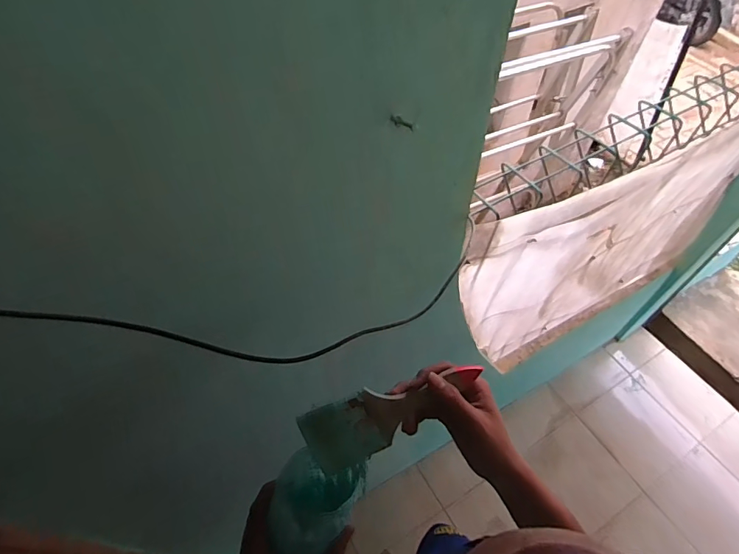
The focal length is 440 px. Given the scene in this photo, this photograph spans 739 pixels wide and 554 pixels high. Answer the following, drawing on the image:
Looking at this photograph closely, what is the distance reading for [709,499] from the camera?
1.843 metres

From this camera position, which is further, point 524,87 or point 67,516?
point 524,87

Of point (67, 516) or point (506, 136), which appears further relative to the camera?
point (506, 136)

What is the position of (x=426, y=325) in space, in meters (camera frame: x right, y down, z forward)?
(0.103, 0.086, 0.779)

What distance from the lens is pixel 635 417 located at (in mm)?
2089

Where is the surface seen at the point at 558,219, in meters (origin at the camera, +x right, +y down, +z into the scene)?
(0.352, -0.106, 0.815)

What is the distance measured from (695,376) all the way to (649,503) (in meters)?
0.694

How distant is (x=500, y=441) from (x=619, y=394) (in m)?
2.078

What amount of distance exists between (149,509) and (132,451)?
0.126m

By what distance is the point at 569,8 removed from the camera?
190.8 cm

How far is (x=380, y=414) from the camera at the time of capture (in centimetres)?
44.7

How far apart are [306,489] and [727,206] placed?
183.3 centimetres

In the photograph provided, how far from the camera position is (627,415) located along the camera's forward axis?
6.922ft

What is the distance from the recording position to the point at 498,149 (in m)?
2.235

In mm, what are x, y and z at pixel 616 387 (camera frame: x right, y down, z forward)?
(1227, 548, 2171)

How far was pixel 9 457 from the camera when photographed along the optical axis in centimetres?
56.6

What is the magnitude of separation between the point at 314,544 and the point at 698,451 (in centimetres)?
217.9

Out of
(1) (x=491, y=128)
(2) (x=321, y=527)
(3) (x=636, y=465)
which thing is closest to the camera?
(2) (x=321, y=527)

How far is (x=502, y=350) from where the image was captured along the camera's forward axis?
146.3cm

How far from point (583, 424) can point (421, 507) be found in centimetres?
80.8

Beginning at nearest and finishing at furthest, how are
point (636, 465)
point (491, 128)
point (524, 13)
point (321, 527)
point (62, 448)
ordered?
1. point (321, 527)
2. point (62, 448)
3. point (524, 13)
4. point (636, 465)
5. point (491, 128)

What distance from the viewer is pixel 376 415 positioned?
1.467ft
